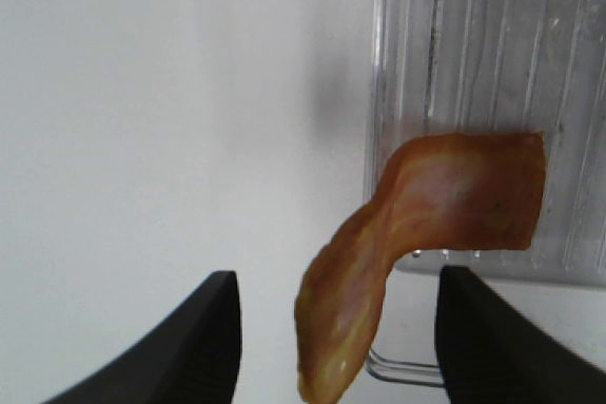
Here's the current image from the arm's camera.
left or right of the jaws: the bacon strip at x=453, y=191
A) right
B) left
A
